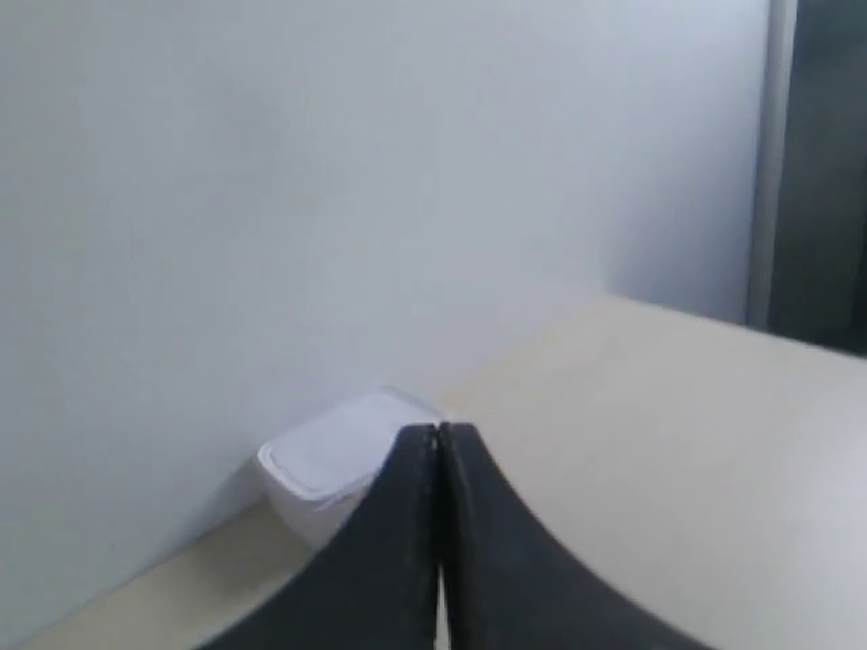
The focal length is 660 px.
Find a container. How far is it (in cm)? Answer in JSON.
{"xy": [339, 455], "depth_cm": 67.2}
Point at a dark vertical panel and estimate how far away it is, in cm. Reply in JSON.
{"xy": [818, 163], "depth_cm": 168.4}
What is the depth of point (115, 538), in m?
0.611
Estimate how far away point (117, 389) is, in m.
0.575
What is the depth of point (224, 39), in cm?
56.1
